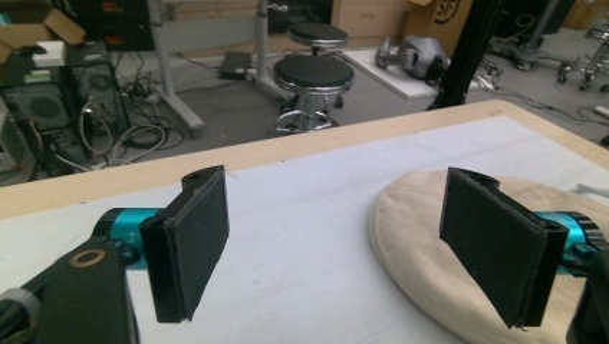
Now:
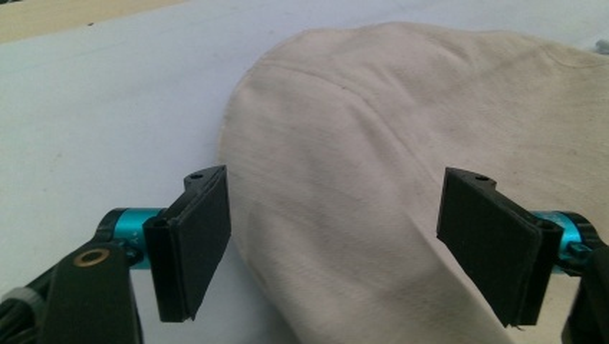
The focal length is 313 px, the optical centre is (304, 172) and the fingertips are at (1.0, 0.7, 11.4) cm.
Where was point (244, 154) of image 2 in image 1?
[395, 225]
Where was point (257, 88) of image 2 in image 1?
[394, 197]
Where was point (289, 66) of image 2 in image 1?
[408, 188]
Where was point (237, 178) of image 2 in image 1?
[392, 236]
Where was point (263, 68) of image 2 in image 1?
[394, 188]
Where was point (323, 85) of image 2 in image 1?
[428, 198]
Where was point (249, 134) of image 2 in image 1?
[395, 217]
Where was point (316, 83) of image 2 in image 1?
[425, 197]
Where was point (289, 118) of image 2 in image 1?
[415, 211]
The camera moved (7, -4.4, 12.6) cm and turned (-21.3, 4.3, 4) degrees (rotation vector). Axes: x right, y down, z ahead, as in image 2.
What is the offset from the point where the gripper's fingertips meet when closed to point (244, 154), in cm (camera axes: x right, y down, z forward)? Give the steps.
In image 1: (395, 225)
Lens distortion: small
With the camera's turn undone = (395, 225) rotated by (21.3, -4.3, -4) degrees = (370, 102)
Disparity in x = 370 - 244 = 126 px
Pixels from centre = 370 - 304 = 66 px
Depth = (focal length × move right - pixels from centre × move ahead) / disparity = (313 × 7 - 66 × 12.6) / 126 = (2191 - 831.6) / 126 = 1359.4 / 126 = 10.8 cm
Right of the camera = (x - centre x) × depth / focal length = (244 - 304) × 10.8 / 313 = -2.1 cm
Down from the camera = (y - centre y) × depth / focal length = (154 - 172) × 10.8 / 313 = -0.6 cm
Offset = (right, down, depth) - fingertips = (-2.1, -0.6, 10.8) - (1.0, 0.7, 11.4) = (-3.1, -1.3, -0.6) cm
If I closed now, would that point be between the fingertips? maybe
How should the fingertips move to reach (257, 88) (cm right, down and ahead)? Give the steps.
In image 1: (394, 197)
Lens distortion: small
With the camera's turn undone = (394, 197) rotated by (21.3, -4.3, -4) degrees = (370, 73)
Disparity in x = 370 - 257 = 113 px
Pixels from centre = 370 - 304 = 66 px
Depth = (focal length × move right - pixels from centre × move ahead) / disparity = (313 × 7 - 66 × 12.6) / 113 = (2191 - 831.6) / 113 = 1359.4 / 113 = 12.0 cm
Right of the camera = (x - centre x) × depth / focal length = (257 - 304) × 12.0 / 313 = -1.8 cm
Down from the camera = (y - centre y) × depth / focal length = (88 - 172) × 12.0 / 313 = -3.2 cm
Offset = (right, down, depth) - fingertips = (-1.8, -3.2, 12.0) - (1.0, 0.7, 11.4) = (-2.8, -3.9, 0.6) cm
If I closed now, would that point be between the fingertips? no
